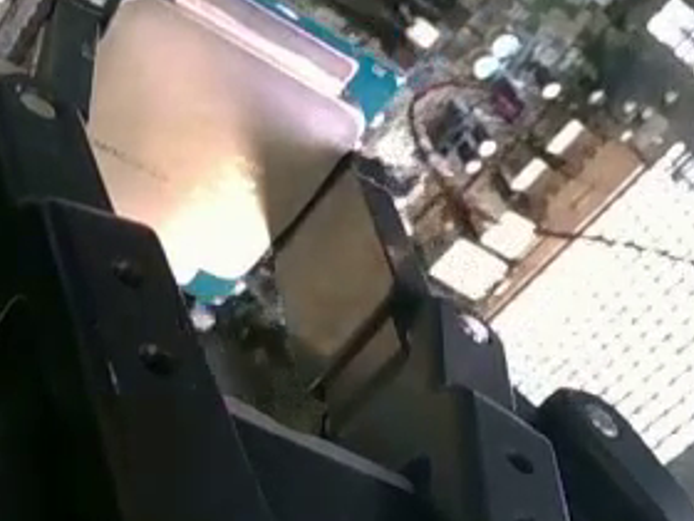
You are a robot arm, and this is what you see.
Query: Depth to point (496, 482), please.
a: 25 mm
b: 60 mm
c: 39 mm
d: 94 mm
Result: d
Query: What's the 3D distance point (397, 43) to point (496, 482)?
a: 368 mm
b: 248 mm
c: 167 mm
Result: b
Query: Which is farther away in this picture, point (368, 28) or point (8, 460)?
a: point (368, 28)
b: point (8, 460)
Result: a
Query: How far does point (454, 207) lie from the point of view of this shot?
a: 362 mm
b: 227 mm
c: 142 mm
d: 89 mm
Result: a
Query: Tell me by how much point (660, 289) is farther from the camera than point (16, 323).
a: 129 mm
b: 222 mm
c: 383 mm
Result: b
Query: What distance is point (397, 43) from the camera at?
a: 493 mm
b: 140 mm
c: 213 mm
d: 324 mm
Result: d
